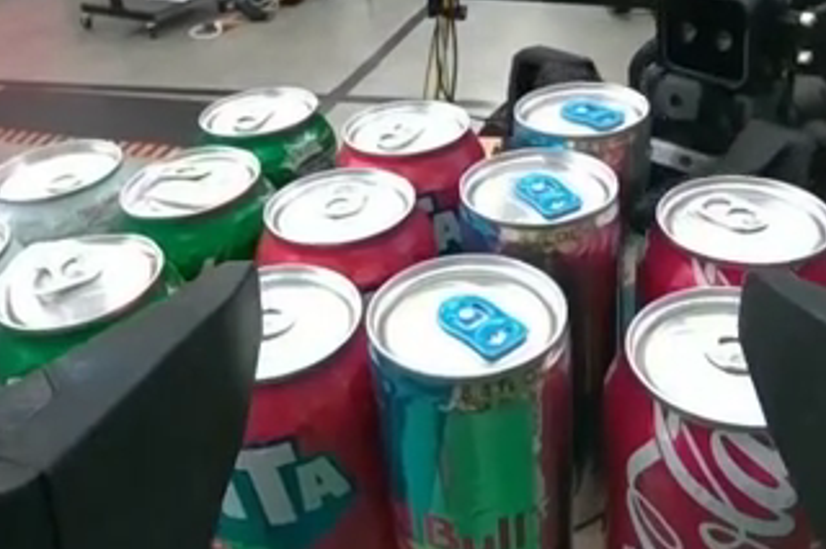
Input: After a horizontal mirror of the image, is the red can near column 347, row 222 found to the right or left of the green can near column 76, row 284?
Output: Left.
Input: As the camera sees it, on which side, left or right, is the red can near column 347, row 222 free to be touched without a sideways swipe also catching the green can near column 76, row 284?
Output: Right.
